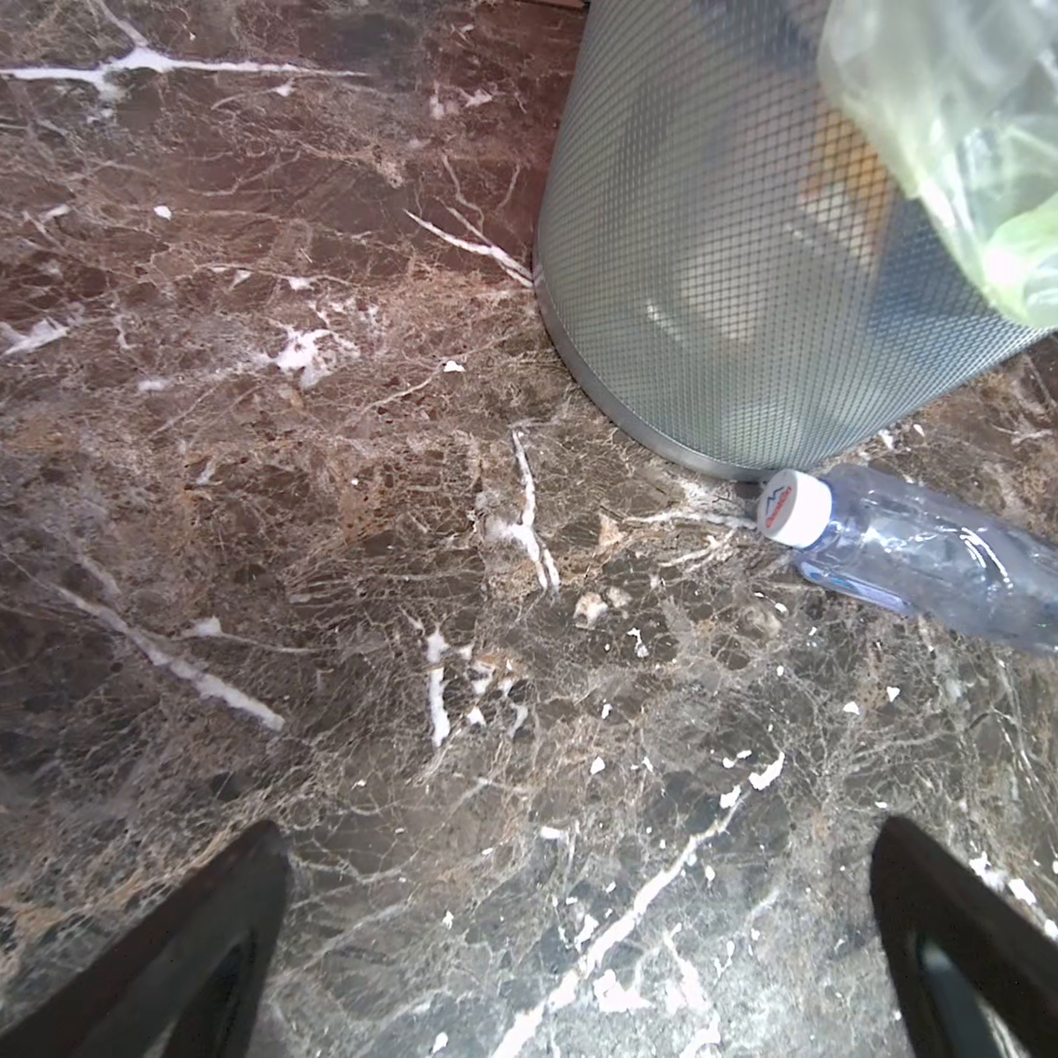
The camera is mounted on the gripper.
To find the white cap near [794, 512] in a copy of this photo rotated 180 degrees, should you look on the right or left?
left
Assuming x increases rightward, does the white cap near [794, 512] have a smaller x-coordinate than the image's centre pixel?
no
